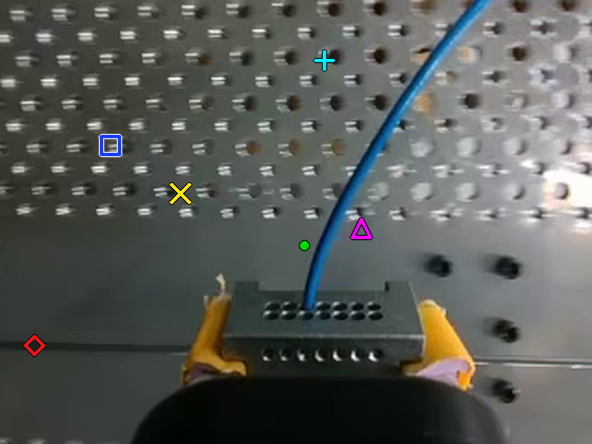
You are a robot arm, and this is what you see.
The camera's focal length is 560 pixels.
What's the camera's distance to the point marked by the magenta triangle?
~0.258 m
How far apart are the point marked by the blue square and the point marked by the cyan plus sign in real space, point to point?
~0.107 m
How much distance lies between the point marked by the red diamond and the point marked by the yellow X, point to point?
~0.110 m
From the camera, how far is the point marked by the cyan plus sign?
~0.250 m
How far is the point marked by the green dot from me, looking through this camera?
~0.262 m
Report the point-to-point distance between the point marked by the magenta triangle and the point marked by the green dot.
~0.028 m
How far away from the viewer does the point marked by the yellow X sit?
~0.265 m
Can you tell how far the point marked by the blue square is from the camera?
~0.266 m
